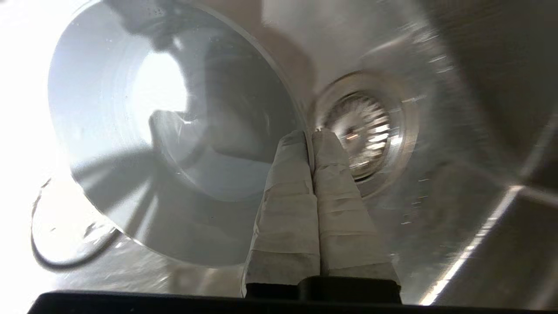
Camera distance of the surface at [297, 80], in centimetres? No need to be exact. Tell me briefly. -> In this image, the depth of the surface at [297, 80] is roughly 23 cm.
